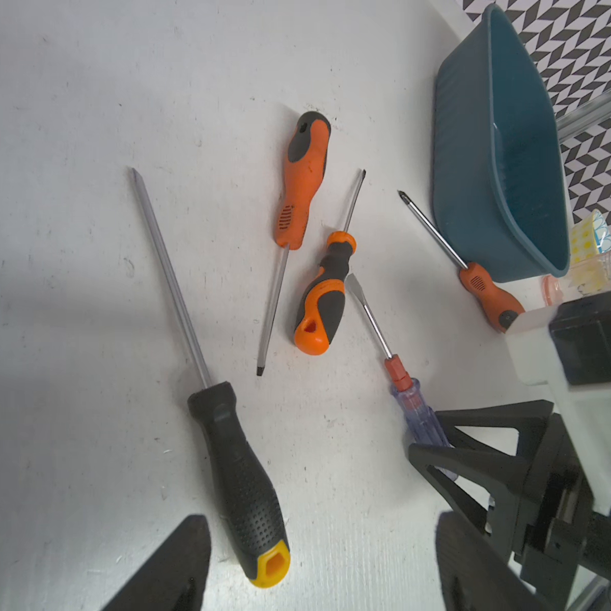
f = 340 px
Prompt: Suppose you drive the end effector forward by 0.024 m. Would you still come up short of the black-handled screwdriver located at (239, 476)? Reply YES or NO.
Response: YES

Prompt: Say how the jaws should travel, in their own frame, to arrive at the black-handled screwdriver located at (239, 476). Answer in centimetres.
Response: left by 3, down by 4, forward by 4

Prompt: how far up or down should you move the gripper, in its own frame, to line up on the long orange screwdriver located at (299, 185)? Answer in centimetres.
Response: up by 6

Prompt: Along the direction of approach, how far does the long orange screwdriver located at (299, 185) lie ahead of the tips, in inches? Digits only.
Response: 6

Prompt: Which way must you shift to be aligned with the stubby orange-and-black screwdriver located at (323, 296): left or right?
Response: right

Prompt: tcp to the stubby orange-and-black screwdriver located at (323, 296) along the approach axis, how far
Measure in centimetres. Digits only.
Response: 12

